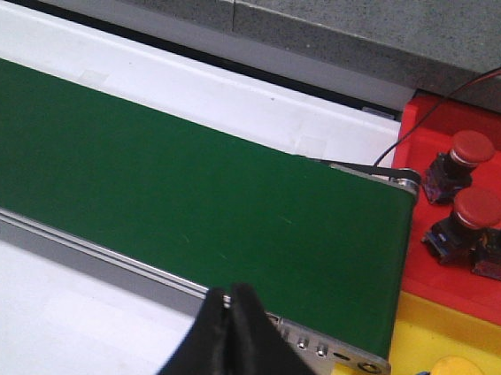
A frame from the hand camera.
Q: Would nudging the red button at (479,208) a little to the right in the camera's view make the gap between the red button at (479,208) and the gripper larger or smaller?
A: Larger
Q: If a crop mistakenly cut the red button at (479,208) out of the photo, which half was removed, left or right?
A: Right
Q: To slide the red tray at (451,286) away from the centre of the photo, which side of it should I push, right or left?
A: Left
